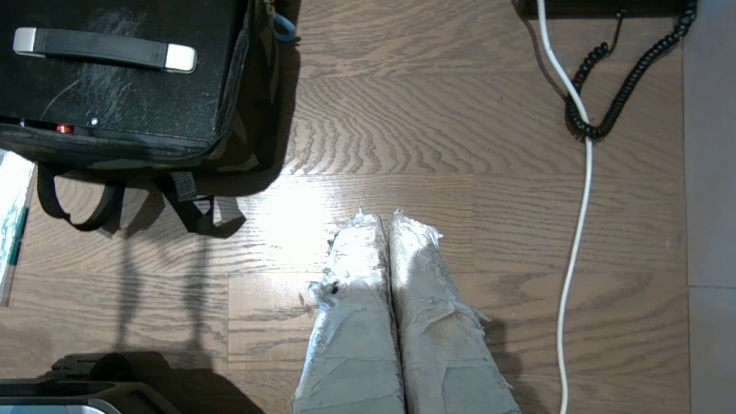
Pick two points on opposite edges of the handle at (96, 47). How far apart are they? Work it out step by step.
Physical span ≈ 19.9 cm
Edges: (14, 38), (195, 59)
Apparent span = √((195 − 14)² + (59 − 38)²) = 182 px
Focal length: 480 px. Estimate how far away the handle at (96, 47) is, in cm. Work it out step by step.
Distance from the camera = focal length × physical span ÷ apparent span = 480 × 19.9 ÷ 182 = 52.5 cm
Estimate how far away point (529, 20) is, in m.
0.64
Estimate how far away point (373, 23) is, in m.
0.65
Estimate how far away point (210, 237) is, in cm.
64.8
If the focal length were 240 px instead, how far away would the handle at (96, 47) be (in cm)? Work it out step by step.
Distance from the camera = focal length × physical span ÷ apparent span = 240 × 19.9 ÷ 182 = 26.2 cm
